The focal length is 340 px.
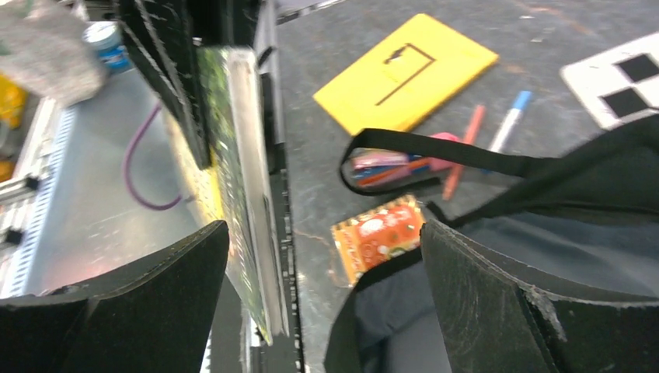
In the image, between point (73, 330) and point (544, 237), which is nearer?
point (73, 330)

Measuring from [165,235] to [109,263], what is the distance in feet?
0.330

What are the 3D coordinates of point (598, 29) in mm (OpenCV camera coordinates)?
(352, -205, 433)

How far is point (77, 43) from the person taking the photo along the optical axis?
25.31 inches

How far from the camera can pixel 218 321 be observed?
0.416 meters

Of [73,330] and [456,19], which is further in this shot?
[456,19]

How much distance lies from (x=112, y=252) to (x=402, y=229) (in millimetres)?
443

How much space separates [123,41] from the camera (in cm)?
17.2

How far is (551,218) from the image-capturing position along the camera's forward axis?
0.314 meters

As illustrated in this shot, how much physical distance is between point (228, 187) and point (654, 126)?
1.191 feet

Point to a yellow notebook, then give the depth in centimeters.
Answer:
(404, 73), 48.2 centimeters

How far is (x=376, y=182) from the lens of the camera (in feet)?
1.332

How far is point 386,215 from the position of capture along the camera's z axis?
0.400 metres

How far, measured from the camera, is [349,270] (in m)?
0.391

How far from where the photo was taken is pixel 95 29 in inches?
25.99

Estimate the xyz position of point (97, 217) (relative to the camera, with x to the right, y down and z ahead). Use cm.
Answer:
(-38.6, 5.0, 55.9)

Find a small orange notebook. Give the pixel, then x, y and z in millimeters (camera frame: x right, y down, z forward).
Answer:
(378, 235), at (59, 57, 395)

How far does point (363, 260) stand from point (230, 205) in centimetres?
25.1

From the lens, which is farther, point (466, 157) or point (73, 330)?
point (466, 157)
